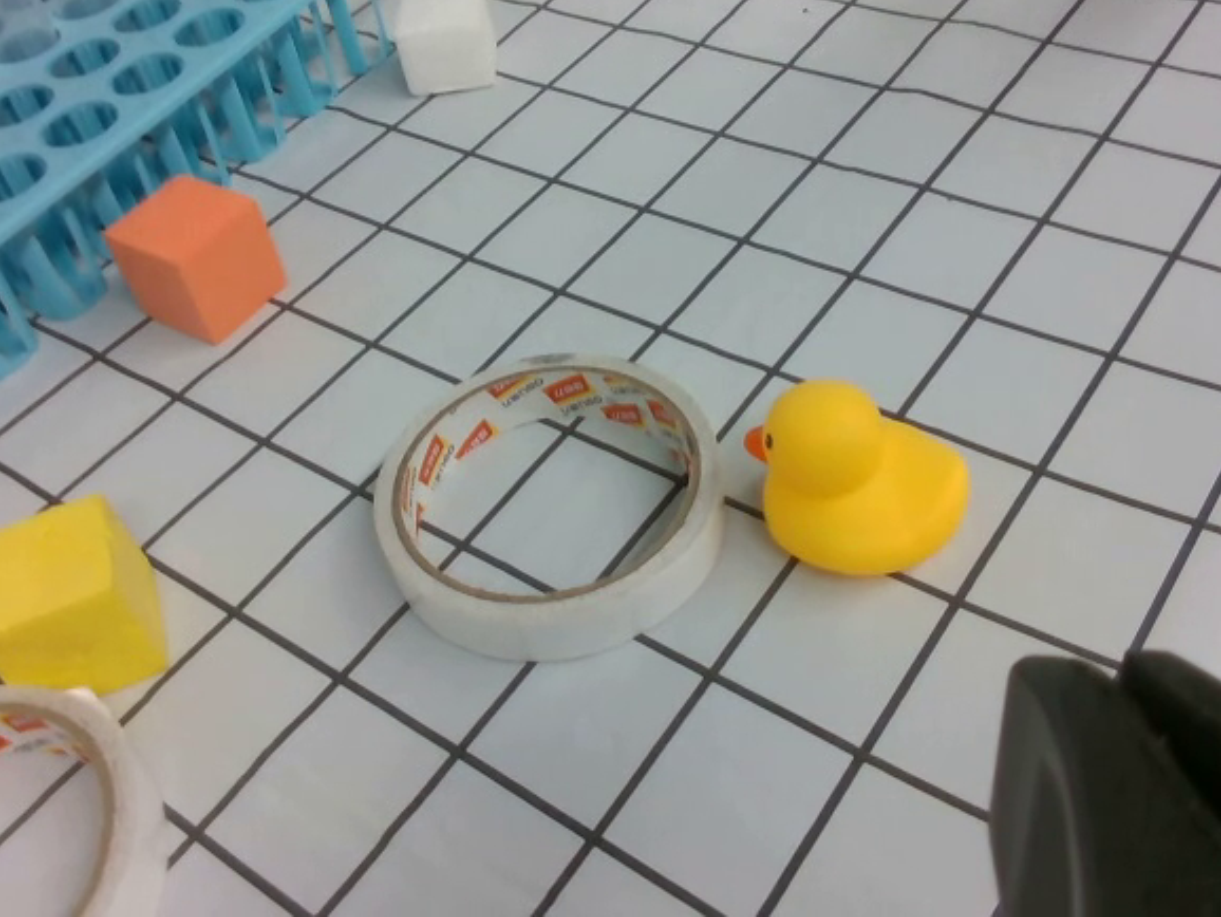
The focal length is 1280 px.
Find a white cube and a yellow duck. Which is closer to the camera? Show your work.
White cube: pixel (442, 28), depth ≈ 49.9 cm
Yellow duck: pixel (865, 493), depth ≈ 30.6 cm
Depths: 30.6 < 49.9
Closer: yellow duck
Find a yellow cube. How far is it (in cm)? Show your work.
Position in the image: (66, 615)
Opposite edges: (34, 519), (90, 687)
Size in the image = √((90 - 34)² + (687 - 519)²) = 177 px
True size ≈ 4.4 cm
Distance = focal length × true size / size in the image = 1280 × 4.4 / 177 = 31.8 cm
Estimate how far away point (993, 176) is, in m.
0.432
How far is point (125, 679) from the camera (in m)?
0.326
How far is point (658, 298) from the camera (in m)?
0.410
